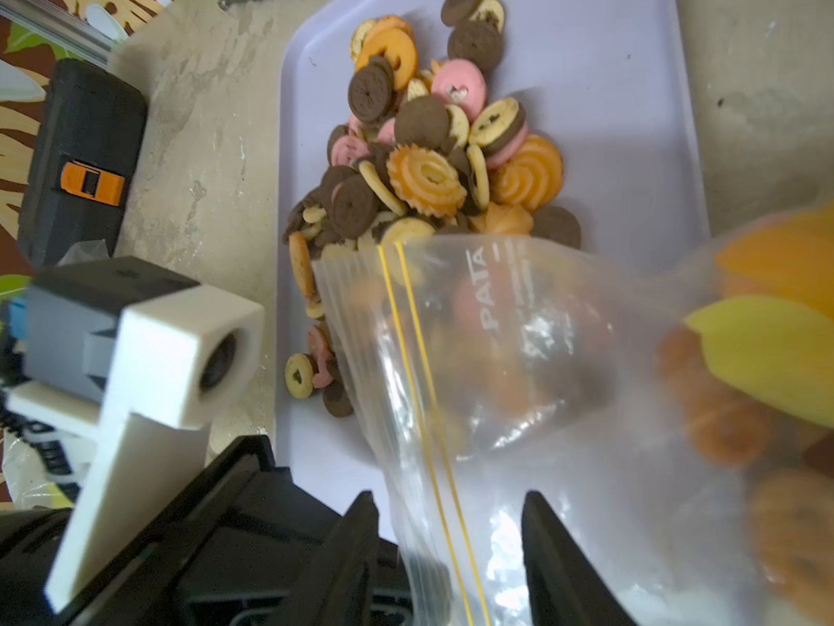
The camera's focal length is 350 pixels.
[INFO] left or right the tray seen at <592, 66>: right
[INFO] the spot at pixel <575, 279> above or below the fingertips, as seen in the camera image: above
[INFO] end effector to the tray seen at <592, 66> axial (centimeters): 14.7
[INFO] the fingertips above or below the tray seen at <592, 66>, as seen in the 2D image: below
